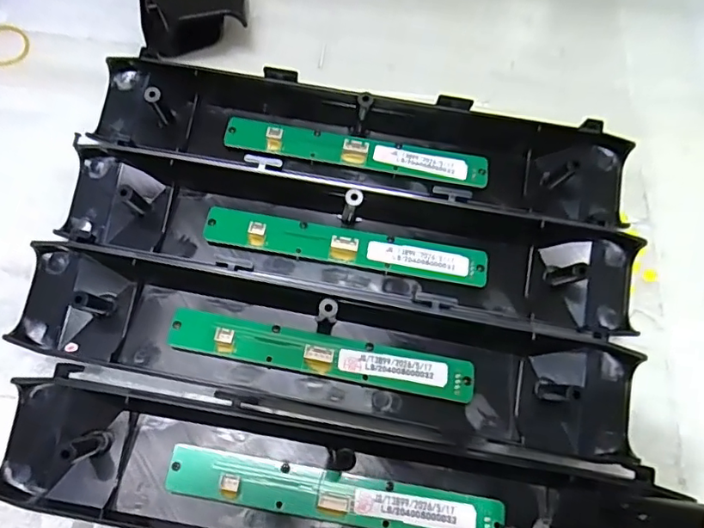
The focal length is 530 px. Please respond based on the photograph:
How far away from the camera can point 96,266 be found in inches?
9.74

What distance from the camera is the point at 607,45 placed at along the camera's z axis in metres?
0.344

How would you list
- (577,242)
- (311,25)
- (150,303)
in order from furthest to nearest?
(311,25), (577,242), (150,303)

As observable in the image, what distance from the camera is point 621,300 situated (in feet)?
0.881

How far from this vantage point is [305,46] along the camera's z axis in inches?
12.58

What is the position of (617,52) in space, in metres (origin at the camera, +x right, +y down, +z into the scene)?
(0.161, -0.129, 0.343)

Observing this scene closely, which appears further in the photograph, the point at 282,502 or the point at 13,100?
the point at 13,100

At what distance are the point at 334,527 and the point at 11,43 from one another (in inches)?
12.36

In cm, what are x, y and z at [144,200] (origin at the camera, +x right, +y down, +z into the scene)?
(-10.6, -3.2, 26.5)

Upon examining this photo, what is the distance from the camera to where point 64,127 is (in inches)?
10.98

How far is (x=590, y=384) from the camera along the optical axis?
0.249m

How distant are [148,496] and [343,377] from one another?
0.095 metres

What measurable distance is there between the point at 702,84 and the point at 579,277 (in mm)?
165

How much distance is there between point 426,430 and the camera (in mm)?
241

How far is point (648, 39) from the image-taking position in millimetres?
348

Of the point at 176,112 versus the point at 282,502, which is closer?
the point at 282,502

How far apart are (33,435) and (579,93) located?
33.8 cm

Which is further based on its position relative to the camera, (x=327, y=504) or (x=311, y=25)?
(x=311, y=25)

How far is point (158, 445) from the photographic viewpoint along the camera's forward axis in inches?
8.88

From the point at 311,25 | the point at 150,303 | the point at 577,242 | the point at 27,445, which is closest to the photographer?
the point at 27,445

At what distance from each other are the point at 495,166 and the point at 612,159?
0.200ft

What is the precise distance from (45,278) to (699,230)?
0.332 metres

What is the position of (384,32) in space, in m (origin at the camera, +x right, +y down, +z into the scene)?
(0.019, -0.142, 0.331)
